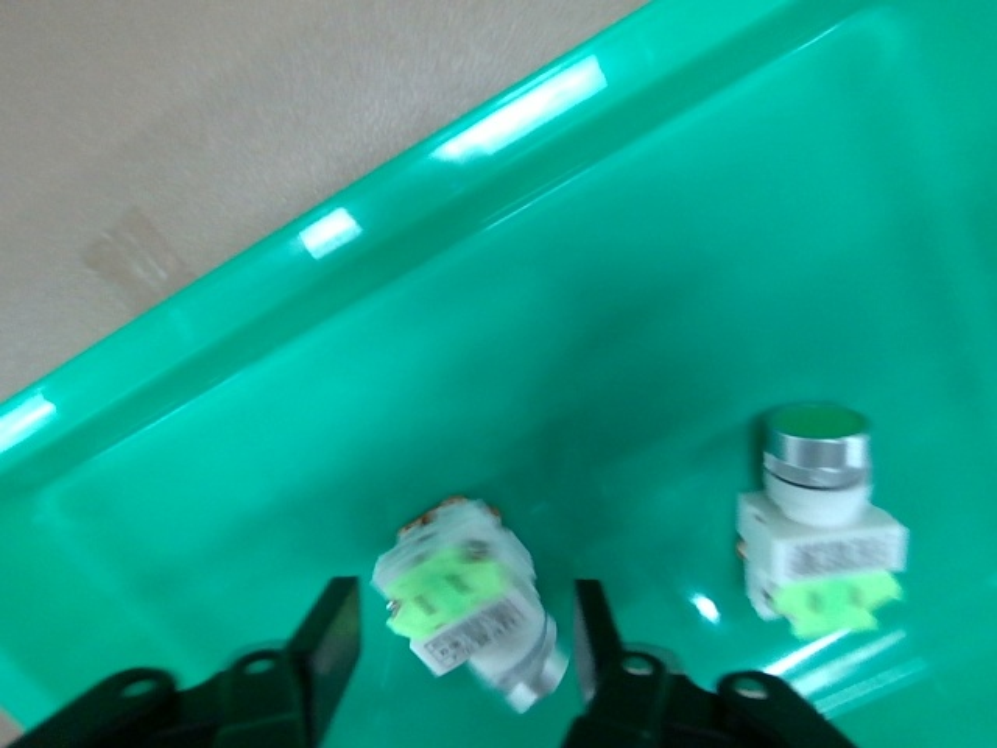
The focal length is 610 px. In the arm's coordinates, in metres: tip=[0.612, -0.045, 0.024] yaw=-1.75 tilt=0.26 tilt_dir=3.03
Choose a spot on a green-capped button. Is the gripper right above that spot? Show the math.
Green-capped button: at (469, 610)
Spot straight below the gripper: (466, 598)
Error right in the picture ≈ 0.002 m
Error up in the picture ≈ -0.004 m
Picture right, in the arm's axes = (cos(yaw), sin(yaw)) = (cos(-1.75), sin(-1.75)) = (-0.178, -0.984)
Picture up, in the arm's axes = (-sin(yaw), cos(yaw)) = (0.984, -0.178)
Move = error right × picture right + error up × picture up = 0.002 × (-0.178, -0.984) + (-0.004) × (0.984, -0.178) = (-0.004, -0.001) m
Goal = tip + move = (0.612, -0.045) + (-0.004, -0.001) = (0.608, -0.046) m
Length of the move = √((-0.004)² + (-0.001)²) = 0.004 m
Lined up (within 0.02 m)? 0.004 < 0.02, so yes
